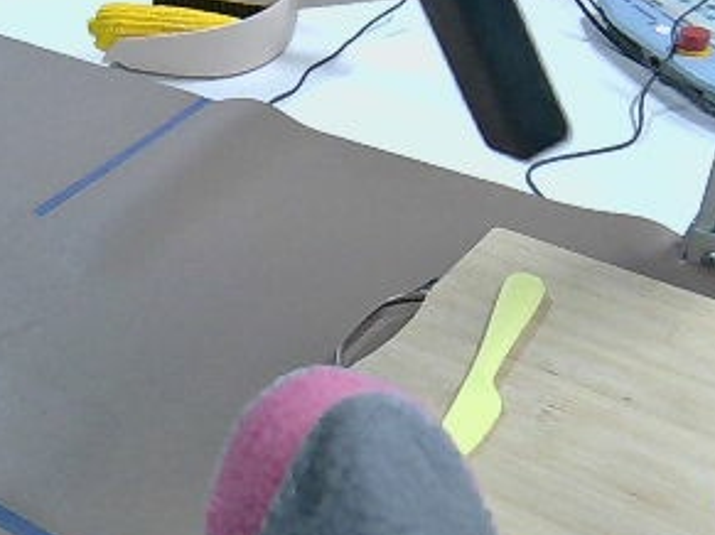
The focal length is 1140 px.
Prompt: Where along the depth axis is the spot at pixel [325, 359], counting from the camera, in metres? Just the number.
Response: 0.615

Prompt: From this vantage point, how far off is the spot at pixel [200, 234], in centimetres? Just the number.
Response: 70.9

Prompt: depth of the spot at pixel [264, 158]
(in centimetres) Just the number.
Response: 79.0

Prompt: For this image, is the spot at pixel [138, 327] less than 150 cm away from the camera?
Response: yes

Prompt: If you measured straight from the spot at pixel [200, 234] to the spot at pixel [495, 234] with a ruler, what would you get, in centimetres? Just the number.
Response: 18.0

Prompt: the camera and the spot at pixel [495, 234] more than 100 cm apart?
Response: no

